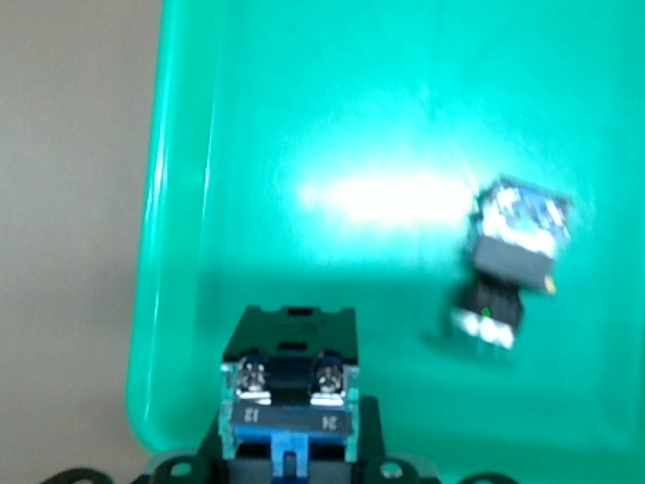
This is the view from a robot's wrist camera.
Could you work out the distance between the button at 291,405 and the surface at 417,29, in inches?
around 7.9 inches
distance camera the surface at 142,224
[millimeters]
around 248 millimeters
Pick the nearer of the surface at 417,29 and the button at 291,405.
the button at 291,405
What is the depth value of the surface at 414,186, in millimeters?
around 258 millimeters
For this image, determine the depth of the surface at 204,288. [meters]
around 0.268 meters
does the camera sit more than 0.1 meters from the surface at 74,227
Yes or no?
yes
